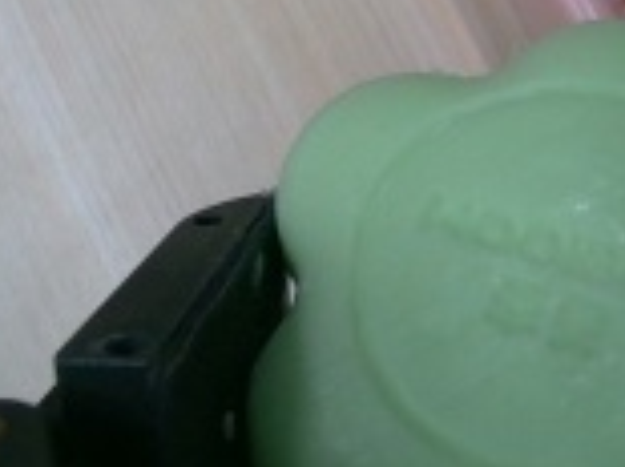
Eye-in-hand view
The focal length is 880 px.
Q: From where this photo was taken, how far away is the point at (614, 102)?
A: About 7.3 centimeters.
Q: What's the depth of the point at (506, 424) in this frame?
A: About 7.0 centimeters.
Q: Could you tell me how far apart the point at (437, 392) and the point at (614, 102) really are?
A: About 2.9 centimeters.
